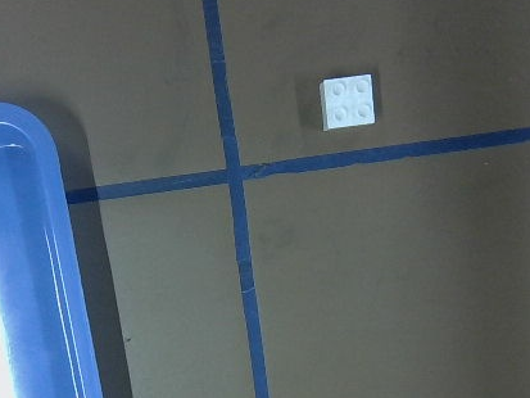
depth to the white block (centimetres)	39
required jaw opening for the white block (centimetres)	3
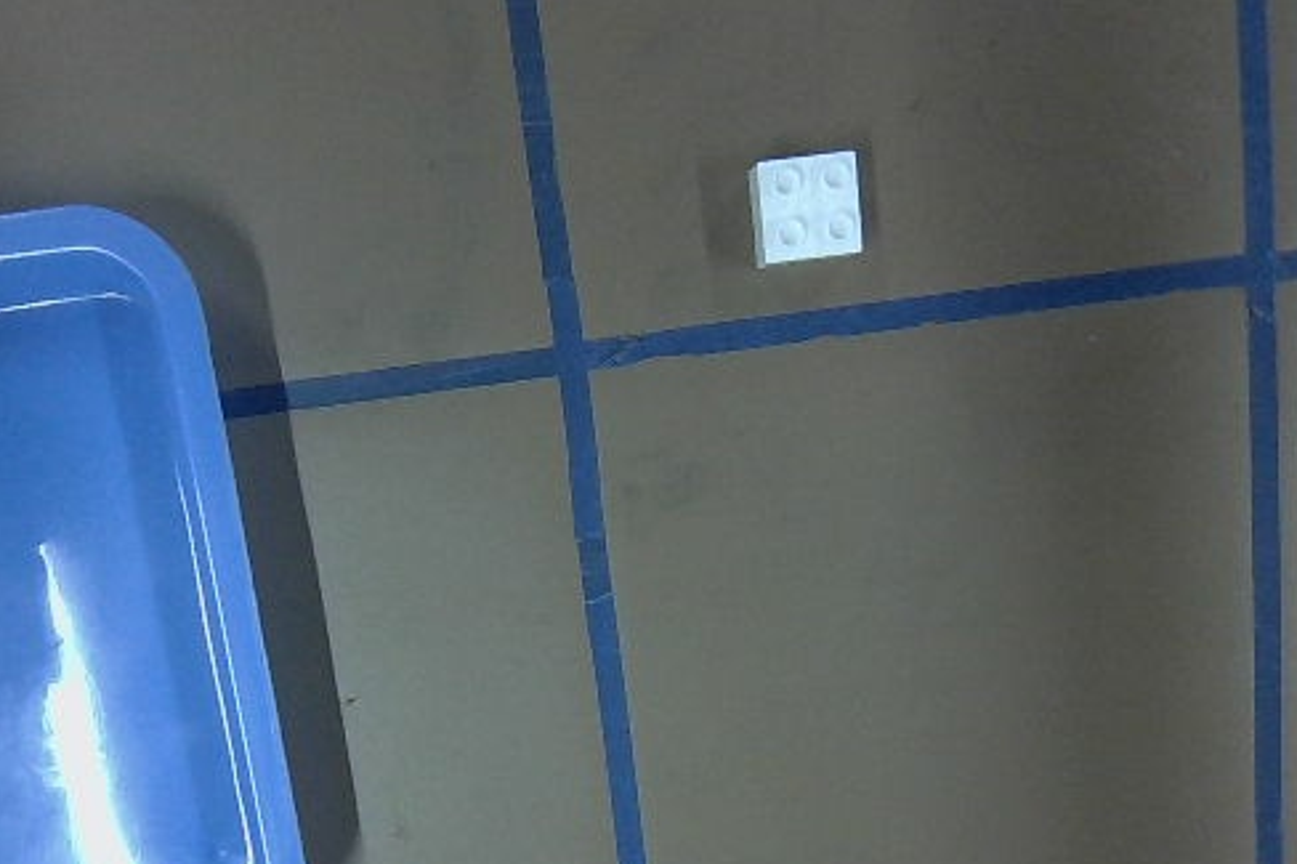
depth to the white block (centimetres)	39
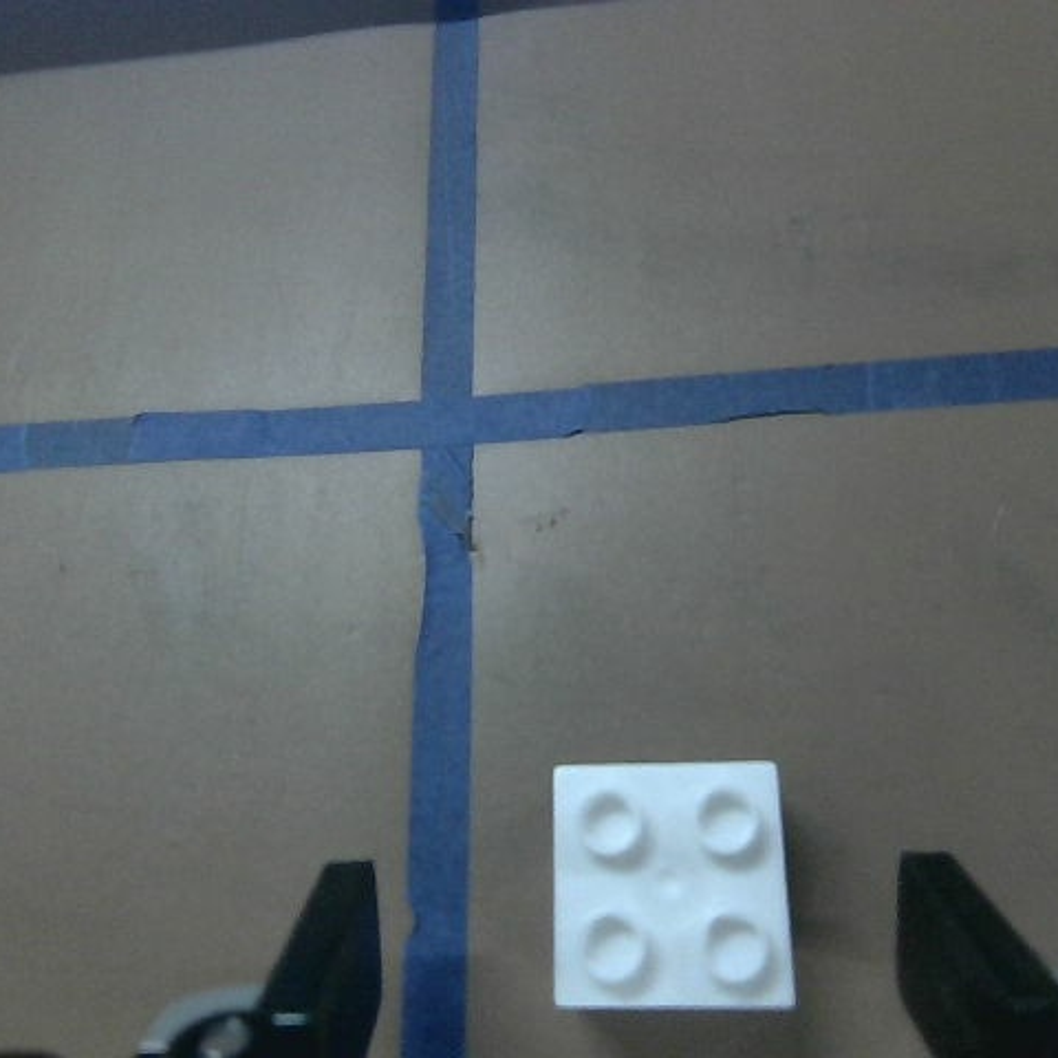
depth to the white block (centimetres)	14
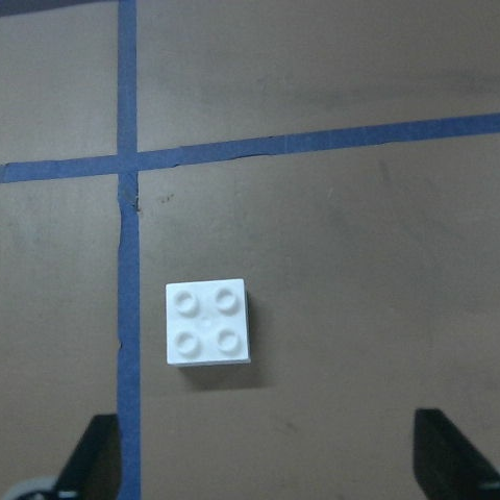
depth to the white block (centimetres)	19
